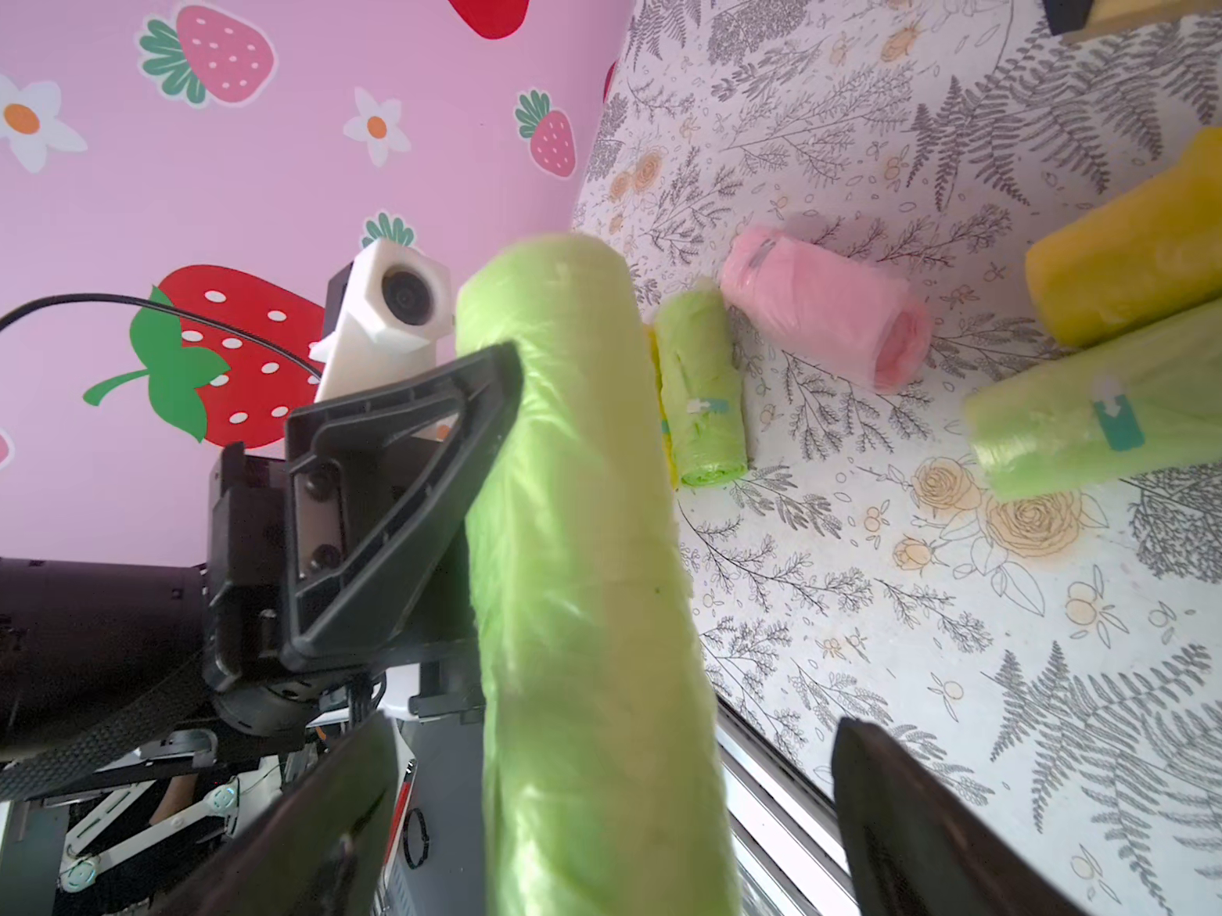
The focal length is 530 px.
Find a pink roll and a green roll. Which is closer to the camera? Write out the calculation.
Pink roll: at (824, 304), depth ≈ 29.2 cm
Green roll: at (1126, 428), depth ≈ 20.5 cm
Comparison: 20.5 < 29.2
Closer to the camera: green roll
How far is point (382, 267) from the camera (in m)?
0.177
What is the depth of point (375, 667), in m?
0.159
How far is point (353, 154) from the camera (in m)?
0.525
